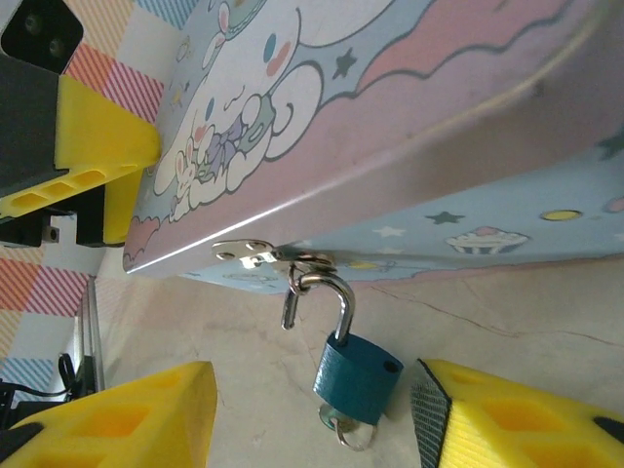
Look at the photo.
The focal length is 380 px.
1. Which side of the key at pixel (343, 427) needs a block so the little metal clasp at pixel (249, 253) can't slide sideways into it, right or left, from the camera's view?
left
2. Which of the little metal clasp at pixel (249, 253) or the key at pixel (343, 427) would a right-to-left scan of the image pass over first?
the key
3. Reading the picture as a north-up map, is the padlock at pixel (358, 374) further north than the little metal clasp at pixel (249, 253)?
no
